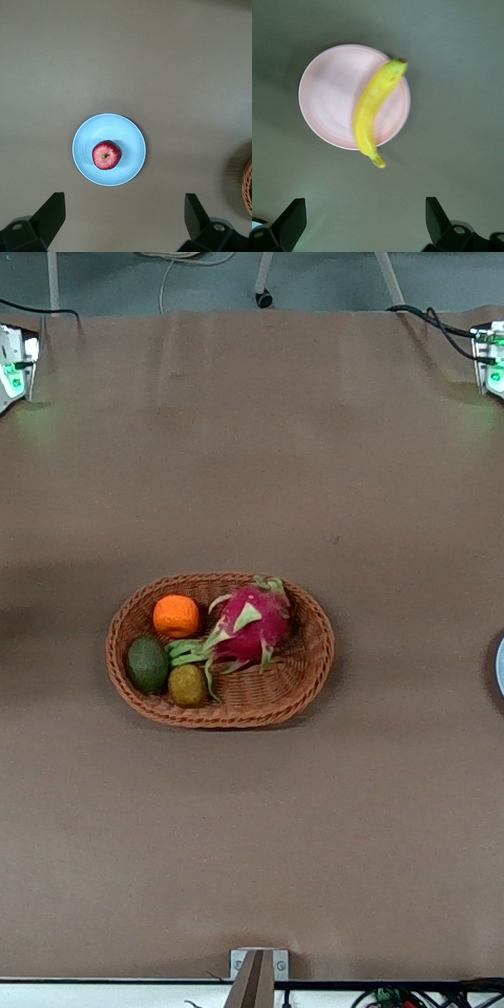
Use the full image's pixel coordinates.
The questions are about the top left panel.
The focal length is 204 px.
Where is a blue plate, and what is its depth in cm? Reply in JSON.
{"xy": [125, 134], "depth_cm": 56.3}
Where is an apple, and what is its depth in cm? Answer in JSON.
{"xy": [106, 155], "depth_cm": 49.5}
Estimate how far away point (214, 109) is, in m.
0.56
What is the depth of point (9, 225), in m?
0.10
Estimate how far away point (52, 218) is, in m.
0.13
